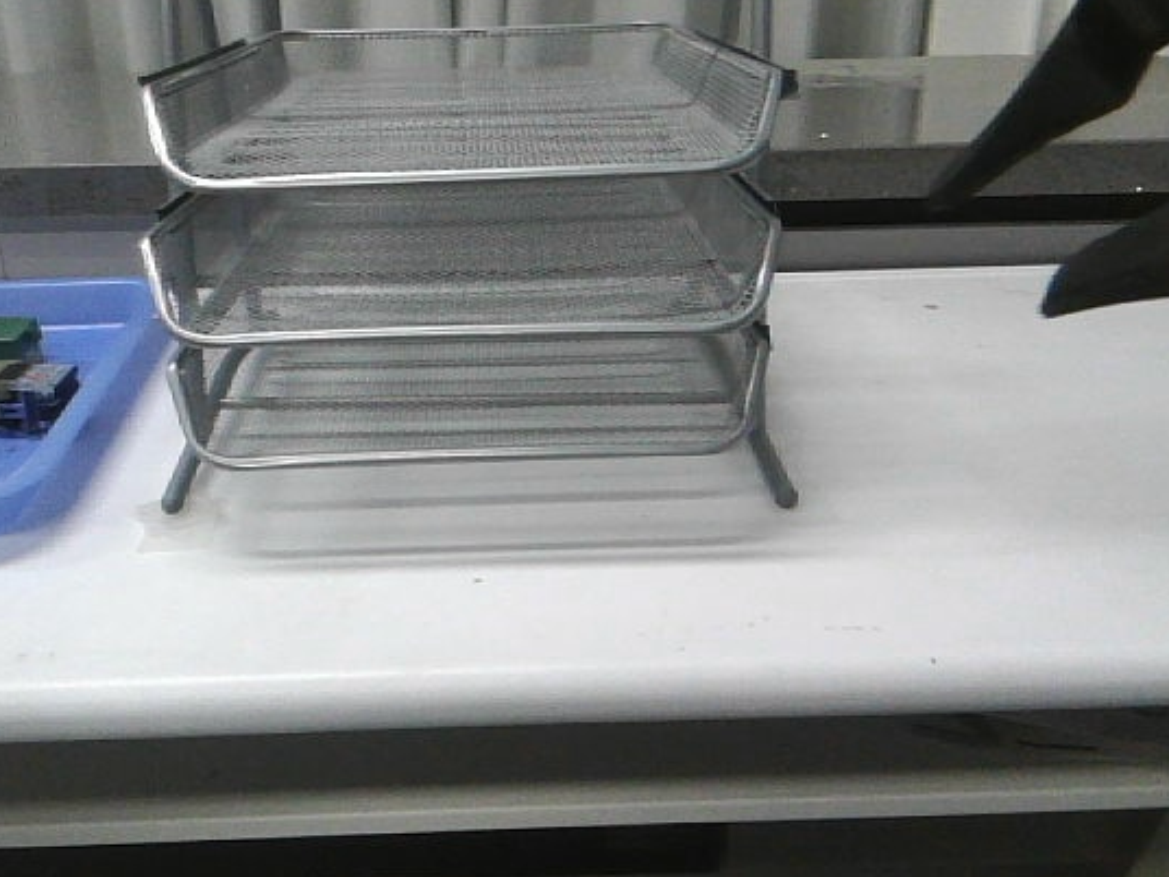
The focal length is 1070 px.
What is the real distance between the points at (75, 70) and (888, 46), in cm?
105.4
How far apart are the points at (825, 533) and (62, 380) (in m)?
0.404
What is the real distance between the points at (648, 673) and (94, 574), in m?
0.239
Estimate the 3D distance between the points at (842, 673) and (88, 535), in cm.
33.1
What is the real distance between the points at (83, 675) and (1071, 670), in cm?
36.2
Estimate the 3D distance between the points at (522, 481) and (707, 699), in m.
0.173
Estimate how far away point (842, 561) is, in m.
0.455
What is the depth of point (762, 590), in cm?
43.6
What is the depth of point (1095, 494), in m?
0.501
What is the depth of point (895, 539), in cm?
47.5
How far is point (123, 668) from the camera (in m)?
0.397
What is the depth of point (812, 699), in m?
0.392
